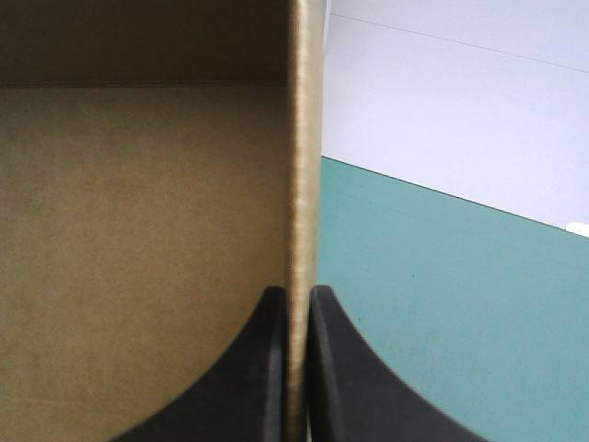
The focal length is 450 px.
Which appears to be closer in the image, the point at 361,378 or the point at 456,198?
the point at 361,378

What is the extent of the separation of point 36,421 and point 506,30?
32.02 inches

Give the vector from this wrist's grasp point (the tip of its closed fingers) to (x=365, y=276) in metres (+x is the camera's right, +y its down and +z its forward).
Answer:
(0.086, 0.061, 0.425)

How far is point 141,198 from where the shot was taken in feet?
0.715

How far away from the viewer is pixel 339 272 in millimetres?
549

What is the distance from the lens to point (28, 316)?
22.8 cm

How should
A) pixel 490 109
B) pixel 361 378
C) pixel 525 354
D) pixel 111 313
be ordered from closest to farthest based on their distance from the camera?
pixel 361 378, pixel 111 313, pixel 525 354, pixel 490 109

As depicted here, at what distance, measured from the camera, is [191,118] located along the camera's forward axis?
8.41 inches

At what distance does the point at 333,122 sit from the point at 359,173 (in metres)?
0.103

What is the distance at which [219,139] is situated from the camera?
0.212m

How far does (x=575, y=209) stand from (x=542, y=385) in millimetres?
261

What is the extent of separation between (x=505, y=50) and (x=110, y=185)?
28.65 inches

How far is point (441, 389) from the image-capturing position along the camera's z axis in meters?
0.472

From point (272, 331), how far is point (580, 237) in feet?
2.069

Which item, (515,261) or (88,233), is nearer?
(88,233)

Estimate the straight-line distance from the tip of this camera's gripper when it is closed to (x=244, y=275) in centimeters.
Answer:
9.4

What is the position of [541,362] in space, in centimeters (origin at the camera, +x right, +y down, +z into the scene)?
(26.8, 17.6, 49.5)

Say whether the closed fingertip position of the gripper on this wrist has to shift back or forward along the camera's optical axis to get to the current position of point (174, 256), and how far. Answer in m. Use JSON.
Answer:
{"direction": "forward", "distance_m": 0.094}

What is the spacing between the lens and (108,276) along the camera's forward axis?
0.727ft

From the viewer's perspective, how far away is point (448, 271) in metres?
0.557

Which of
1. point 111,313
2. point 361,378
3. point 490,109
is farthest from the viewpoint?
point 490,109

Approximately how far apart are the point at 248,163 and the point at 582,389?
0.473 meters

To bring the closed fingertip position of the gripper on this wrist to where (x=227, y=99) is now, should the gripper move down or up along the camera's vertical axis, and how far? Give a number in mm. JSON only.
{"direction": "up", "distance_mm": 78}

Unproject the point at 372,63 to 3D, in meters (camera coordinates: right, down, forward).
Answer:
(0.135, -0.233, 0.783)

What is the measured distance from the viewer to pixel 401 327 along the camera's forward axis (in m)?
0.511

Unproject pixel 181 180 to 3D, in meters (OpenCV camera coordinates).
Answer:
(-0.053, -0.009, 0.215)

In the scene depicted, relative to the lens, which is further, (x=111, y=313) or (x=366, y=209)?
(x=366, y=209)
